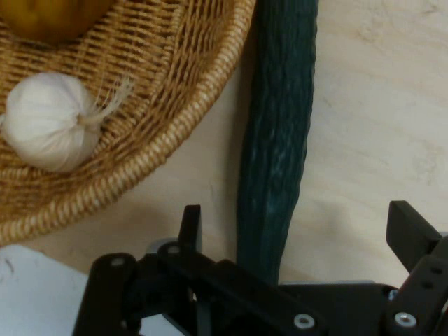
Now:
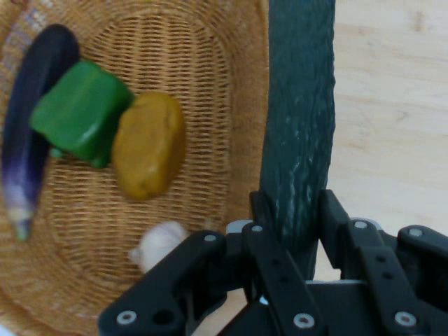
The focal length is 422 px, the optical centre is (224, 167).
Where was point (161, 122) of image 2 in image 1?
out of view
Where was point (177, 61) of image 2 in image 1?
out of view
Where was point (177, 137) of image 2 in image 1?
out of view
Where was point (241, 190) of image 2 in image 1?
[189, 62]
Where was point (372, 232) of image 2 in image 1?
on the gripper
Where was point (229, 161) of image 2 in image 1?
[180, 19]
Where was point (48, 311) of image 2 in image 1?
out of view
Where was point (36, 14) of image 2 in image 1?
out of view
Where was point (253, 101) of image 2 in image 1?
out of view
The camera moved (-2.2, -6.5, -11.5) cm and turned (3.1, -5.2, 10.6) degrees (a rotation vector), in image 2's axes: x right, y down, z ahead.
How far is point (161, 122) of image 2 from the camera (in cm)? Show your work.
Same point in image 1: out of view, so can't triangulate
Depth ≈ 33.5 cm
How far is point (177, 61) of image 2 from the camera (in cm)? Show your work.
Same point in image 1: out of view, so can't triangulate
Depth ≈ 40.6 cm
